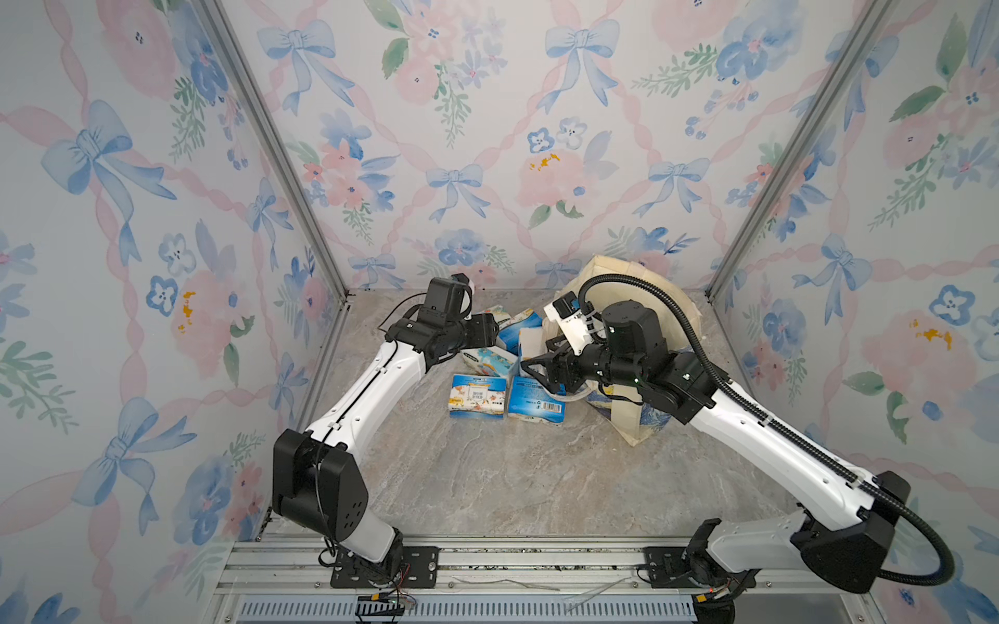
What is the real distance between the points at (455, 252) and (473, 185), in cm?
22.5
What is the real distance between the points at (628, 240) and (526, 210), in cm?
31.6
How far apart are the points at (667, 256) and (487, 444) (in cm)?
77.2
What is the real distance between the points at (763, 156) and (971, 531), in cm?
80.7
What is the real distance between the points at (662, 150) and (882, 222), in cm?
45.2
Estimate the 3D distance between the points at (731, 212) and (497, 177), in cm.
64.2
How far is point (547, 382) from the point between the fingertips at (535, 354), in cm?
8.6
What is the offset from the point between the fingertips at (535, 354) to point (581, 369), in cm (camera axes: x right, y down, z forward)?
6.5, 1.9, -8.6
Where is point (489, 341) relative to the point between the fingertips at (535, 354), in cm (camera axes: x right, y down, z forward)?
-8.3, -2.1, 7.0
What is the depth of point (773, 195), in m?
0.973
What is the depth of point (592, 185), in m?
1.003
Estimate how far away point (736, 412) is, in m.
0.462
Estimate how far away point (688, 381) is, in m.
0.485
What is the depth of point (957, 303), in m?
0.584
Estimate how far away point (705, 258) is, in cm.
118.7
